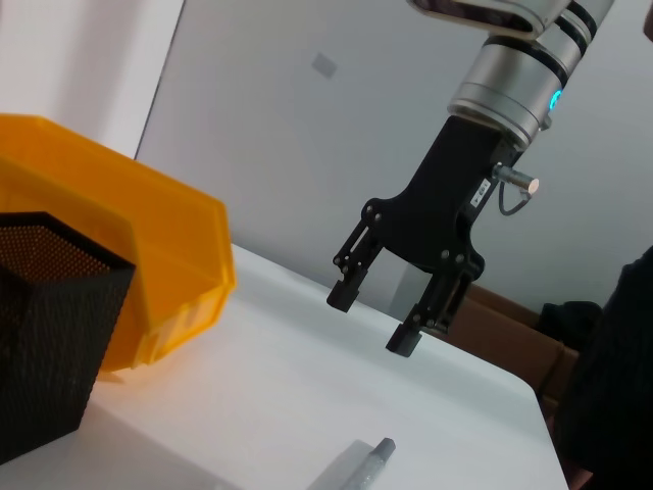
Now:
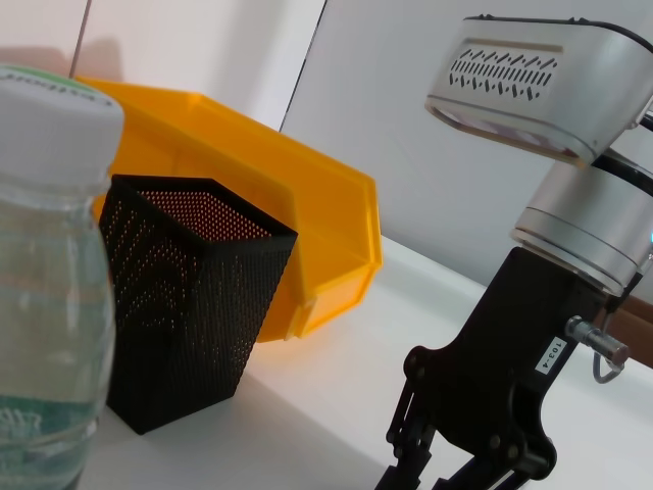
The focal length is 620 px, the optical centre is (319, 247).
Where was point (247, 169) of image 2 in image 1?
[85, 201]
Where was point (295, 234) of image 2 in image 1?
[133, 266]
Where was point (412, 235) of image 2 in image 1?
[274, 250]
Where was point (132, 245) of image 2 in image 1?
out of view
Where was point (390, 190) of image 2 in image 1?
[251, 207]
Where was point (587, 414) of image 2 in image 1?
[428, 412]
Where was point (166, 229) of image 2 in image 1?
out of view
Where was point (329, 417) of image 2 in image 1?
[179, 440]
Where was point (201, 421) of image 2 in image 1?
[42, 458]
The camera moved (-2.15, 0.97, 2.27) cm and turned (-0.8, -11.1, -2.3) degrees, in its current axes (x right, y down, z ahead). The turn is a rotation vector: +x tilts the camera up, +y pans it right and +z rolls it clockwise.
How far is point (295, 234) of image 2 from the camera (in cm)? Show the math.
Same point in image 1: (133, 266)
Lens distortion: small
With the camera's turn undone = (133, 266) rotated by (0.8, 11.1, 2.3) degrees = (258, 252)
Shift in x = 258 − 295 = -37 px
Pixels from centre = 258 − 319 = -61 px
Depth = (focal length × move right − pixels from centre × move ahead) ÷ shift = (620 × (-2.15) − (-61) × 2.27) ÷ (-37) = (-1333 − (-138.47)) ÷ (-37) = -1194.53 ÷ (-37) = 32.3 cm
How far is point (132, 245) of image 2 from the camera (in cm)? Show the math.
Same point in image 1: out of view, so can't triangulate
Estimated depth ≈ 30.0 cm
